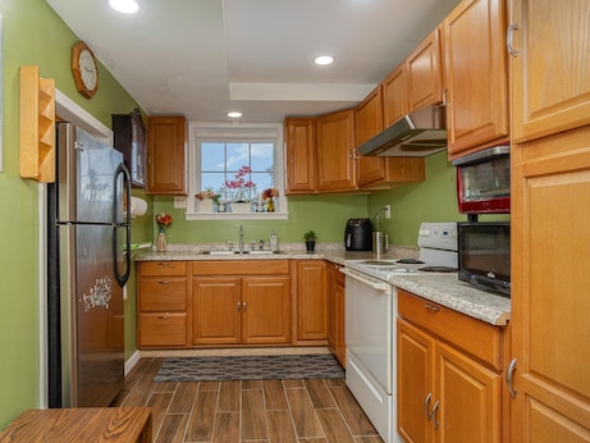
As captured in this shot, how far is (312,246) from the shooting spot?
395 centimetres

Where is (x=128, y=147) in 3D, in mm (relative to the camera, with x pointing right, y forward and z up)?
(-1281, 2729, 564)

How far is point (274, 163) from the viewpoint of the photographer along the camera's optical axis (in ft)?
13.5

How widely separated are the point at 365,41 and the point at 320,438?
2514mm

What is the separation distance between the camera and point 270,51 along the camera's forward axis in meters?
2.63

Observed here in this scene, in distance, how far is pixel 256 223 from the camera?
4025 millimetres

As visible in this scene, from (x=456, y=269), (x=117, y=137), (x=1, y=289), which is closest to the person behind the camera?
(x=1, y=289)

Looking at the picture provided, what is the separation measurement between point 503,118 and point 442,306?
768mm

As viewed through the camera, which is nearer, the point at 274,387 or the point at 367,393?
the point at 367,393

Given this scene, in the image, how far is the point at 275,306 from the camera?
3.42 meters

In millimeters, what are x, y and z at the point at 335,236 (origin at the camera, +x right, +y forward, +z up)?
(439, 4136, -165)

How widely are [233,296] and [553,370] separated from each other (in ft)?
8.79

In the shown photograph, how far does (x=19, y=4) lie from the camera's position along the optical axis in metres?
1.53

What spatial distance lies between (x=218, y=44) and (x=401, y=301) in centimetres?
181

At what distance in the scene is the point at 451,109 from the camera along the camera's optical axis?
6.25 ft

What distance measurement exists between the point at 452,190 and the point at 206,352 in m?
2.49

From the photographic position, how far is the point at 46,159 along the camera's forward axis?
161cm

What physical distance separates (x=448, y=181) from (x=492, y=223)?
1.18 m

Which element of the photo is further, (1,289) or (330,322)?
(330,322)

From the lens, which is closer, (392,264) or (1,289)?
(1,289)

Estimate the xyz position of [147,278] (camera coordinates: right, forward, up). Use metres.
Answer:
(-1.35, 3.24, -0.52)

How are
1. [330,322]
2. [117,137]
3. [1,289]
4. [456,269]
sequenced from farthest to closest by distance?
[330,322] > [117,137] > [456,269] > [1,289]

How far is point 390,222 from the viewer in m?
3.58
